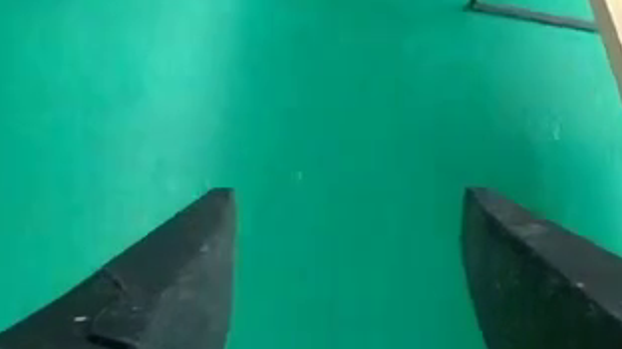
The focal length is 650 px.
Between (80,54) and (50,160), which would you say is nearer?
(50,160)

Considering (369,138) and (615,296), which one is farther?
(369,138)

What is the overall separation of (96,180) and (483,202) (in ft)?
1.017

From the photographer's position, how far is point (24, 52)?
419 millimetres

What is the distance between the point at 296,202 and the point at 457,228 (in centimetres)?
9.8

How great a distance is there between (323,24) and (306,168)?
135 millimetres

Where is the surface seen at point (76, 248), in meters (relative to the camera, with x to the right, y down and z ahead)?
(-0.124, 0.038, 0.346)

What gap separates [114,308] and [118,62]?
0.385 metres

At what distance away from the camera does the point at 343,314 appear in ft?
1.153

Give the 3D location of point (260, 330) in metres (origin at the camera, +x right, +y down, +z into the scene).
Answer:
(-0.026, 0.078, 0.338)

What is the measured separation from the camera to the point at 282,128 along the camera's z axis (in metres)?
0.418

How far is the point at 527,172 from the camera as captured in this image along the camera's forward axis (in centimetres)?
43.2

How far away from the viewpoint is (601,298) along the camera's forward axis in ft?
0.230

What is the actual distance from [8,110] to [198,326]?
35.6 cm

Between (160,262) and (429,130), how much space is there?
1.230 feet

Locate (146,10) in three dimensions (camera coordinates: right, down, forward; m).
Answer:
(-0.119, -0.119, 0.462)

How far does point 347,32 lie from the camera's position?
48.3 centimetres

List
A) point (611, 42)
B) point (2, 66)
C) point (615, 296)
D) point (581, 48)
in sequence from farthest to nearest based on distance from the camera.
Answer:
1. point (581, 48)
2. point (2, 66)
3. point (611, 42)
4. point (615, 296)

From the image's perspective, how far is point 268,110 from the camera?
0.424 meters

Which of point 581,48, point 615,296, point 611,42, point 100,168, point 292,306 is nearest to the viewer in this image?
point 615,296

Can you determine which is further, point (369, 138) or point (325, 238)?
point (369, 138)

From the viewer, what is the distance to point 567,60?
0.506 m

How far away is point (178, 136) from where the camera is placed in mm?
400
